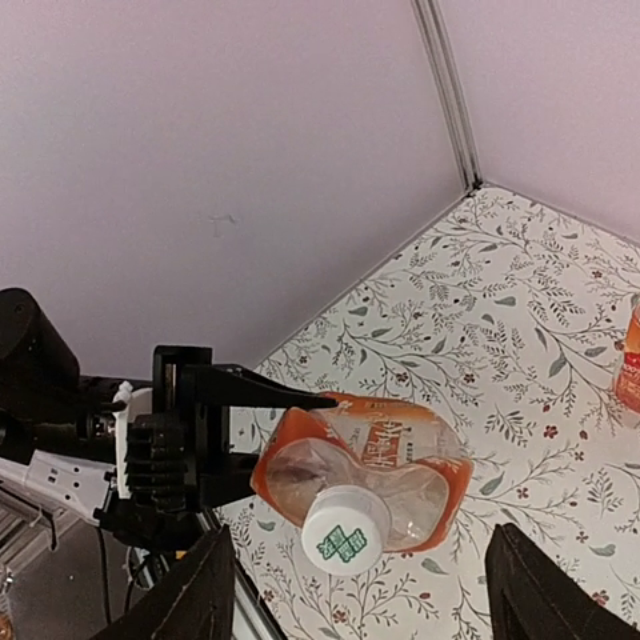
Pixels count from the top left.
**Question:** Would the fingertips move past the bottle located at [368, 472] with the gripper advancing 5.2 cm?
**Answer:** Nope

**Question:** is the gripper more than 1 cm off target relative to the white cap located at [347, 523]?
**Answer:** Yep

